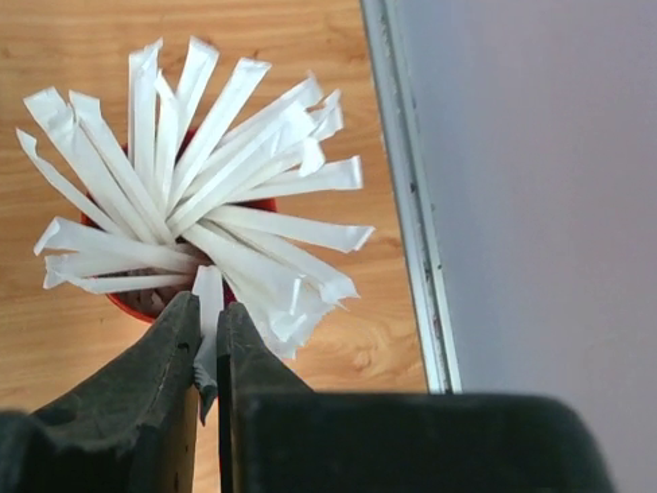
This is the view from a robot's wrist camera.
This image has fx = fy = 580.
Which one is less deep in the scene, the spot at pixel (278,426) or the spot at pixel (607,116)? the spot at pixel (278,426)
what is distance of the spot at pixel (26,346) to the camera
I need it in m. 0.394 m
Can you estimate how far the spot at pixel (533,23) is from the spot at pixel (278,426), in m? 0.444 m
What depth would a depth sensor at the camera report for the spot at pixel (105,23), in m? 0.438 m
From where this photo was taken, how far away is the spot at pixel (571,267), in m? 0.424 m
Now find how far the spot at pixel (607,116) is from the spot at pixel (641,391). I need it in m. 0.169 m
